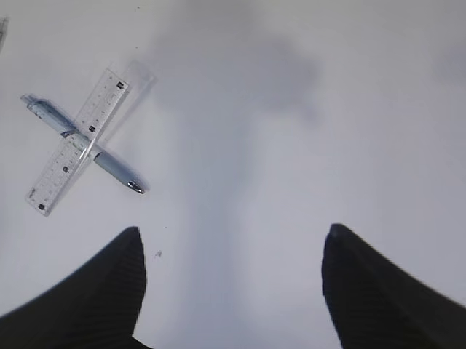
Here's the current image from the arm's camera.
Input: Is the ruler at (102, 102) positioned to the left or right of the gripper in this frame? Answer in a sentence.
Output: To reach the ruler at (102, 102), the hand has to go left.
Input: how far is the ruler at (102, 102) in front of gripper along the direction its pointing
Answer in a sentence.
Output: The forward distance from the fingertips along the approach axis to the ruler at (102, 102) is 220 millimeters.
